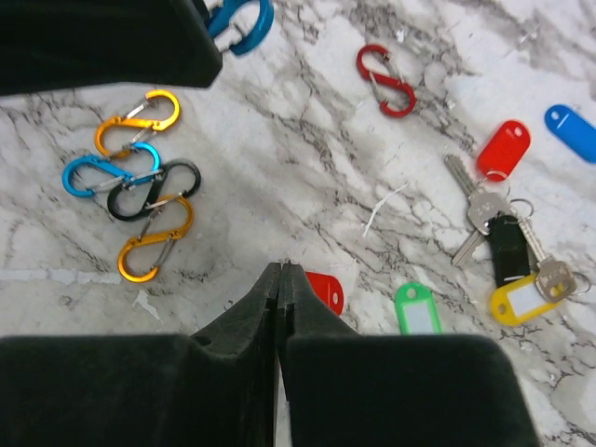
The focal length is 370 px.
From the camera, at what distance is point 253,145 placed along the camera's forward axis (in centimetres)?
21.2

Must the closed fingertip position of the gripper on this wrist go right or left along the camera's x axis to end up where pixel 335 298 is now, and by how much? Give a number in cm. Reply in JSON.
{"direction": "right", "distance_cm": 2.6}

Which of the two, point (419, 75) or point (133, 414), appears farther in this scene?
point (419, 75)

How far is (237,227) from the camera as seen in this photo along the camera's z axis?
0.203m

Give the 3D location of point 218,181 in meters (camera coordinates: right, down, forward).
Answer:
(-0.046, -0.025, 0.206)

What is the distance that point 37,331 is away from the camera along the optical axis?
0.183m

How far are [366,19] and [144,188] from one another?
17.5 cm

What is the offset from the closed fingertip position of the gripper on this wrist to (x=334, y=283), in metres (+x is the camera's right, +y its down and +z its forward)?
(0.026, 0.014, 0.051)

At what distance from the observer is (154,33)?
0.094 metres

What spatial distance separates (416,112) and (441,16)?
2.91 inches

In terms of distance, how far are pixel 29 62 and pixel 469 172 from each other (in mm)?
217

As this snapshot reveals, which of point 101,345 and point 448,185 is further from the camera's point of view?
point 448,185

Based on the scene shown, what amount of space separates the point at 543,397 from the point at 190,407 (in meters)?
0.240

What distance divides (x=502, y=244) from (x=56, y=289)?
0.246 meters

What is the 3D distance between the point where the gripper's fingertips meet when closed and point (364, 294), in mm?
72

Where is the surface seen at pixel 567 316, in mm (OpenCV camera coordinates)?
(159, 54, 214)

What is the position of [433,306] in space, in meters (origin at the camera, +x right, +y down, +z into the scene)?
(0.075, 0.046, 0.205)

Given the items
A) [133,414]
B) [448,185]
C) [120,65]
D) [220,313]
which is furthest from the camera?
[448,185]

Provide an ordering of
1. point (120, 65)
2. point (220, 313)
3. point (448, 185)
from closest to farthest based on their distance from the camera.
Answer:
point (120, 65) → point (220, 313) → point (448, 185)

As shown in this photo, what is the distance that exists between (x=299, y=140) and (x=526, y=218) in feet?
0.462

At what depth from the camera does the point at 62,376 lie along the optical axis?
3.2 centimetres

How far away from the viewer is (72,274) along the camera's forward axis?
7.47 inches

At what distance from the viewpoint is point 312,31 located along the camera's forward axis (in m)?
0.229

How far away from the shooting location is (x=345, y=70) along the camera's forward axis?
22.7cm

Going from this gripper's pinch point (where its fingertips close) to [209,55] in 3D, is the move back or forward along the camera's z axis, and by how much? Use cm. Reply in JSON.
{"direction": "back", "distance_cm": 4.0}

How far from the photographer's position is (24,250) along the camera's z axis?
0.621ft

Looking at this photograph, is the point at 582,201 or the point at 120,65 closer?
the point at 120,65
